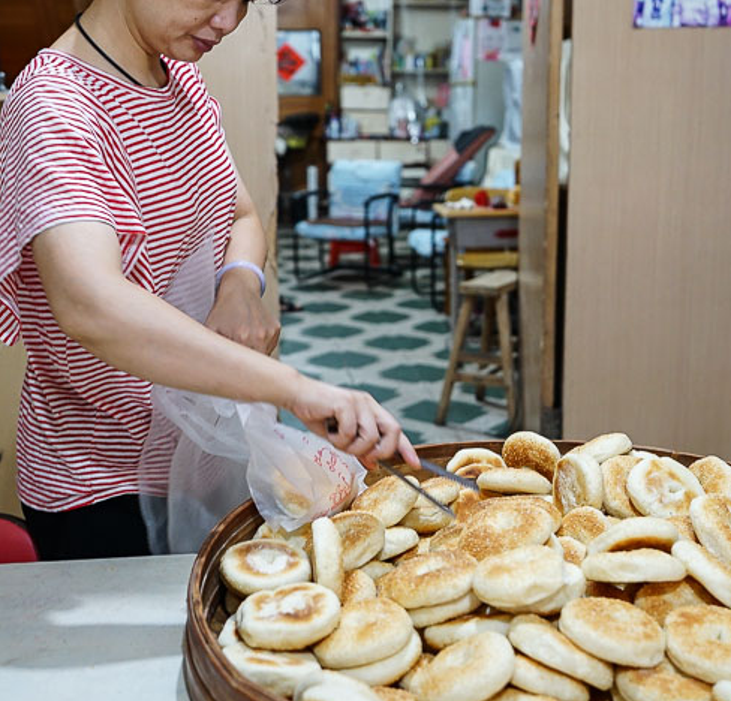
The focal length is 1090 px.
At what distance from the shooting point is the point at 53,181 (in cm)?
126

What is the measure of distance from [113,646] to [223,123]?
2280 mm

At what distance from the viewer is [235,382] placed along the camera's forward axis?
115 cm

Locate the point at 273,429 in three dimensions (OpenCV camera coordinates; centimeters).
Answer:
(-11, 9, 131)

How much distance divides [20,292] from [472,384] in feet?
11.9

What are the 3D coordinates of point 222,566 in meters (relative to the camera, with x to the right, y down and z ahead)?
(-0.15, 0.23, 1.20)

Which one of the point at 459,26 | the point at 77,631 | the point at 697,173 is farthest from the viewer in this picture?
the point at 459,26

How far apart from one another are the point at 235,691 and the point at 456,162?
6848 mm

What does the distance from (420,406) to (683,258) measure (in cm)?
189

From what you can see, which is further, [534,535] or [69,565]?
[69,565]

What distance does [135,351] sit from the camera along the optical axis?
1180 mm

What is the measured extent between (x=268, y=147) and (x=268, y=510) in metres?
2.17

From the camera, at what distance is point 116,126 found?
1478 mm

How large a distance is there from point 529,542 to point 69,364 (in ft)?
2.41

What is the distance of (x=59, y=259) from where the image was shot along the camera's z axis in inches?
47.6

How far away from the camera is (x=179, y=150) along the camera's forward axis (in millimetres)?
1583

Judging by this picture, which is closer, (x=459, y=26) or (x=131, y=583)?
(x=131, y=583)

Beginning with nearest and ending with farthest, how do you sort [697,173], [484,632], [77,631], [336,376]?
1. [484,632]
2. [77,631]
3. [697,173]
4. [336,376]

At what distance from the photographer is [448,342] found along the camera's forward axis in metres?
6.22

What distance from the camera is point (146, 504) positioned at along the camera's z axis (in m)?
1.56

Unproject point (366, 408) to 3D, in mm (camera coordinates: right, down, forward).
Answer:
(1, 60, 1130)

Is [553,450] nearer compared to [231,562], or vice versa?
[231,562]

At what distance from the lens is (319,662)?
1043 millimetres
